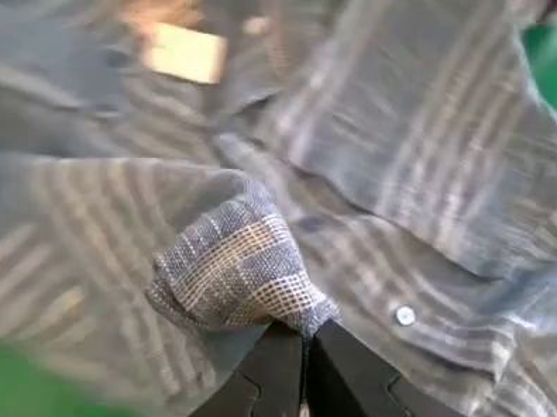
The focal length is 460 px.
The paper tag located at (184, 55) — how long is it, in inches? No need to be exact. 2 in.
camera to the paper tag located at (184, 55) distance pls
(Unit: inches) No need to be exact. 13 in.
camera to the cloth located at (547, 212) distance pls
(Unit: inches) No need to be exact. 14 in.
